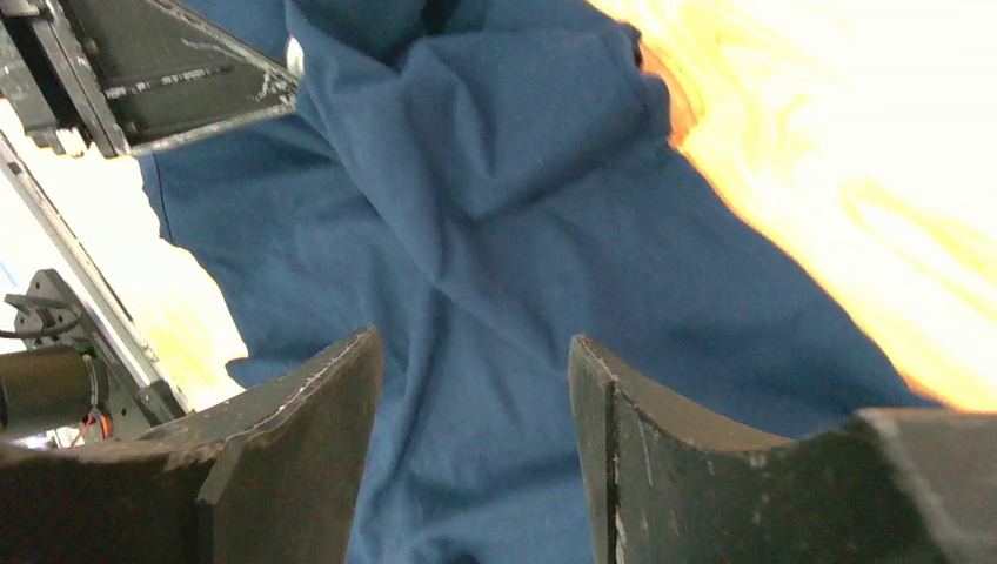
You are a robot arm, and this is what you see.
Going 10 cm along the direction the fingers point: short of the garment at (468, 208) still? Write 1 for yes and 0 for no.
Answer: 0
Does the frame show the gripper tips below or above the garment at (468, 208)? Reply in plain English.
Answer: The gripper tips appear below the garment at (468, 208) in the frame.
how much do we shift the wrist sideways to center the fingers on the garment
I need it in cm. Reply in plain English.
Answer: The horizontal offset in the image from the tool tip to the garment is 0.5 cm to the left.
